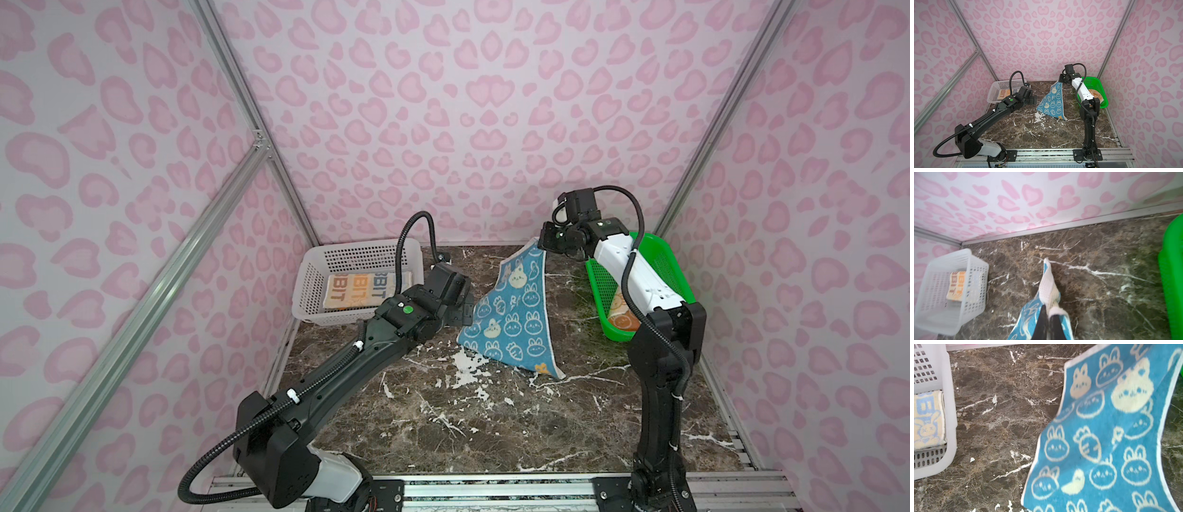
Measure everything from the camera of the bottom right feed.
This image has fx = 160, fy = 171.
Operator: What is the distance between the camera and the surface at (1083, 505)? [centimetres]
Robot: 31.5 centimetres
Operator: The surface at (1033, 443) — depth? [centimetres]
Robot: 34.6 centimetres
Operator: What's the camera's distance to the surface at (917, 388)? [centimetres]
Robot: 32.9 centimetres
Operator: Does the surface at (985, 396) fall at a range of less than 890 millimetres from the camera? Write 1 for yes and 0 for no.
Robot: 1
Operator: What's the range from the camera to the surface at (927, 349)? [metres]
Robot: 0.290 metres
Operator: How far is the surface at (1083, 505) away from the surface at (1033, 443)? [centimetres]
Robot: 14.5 centimetres
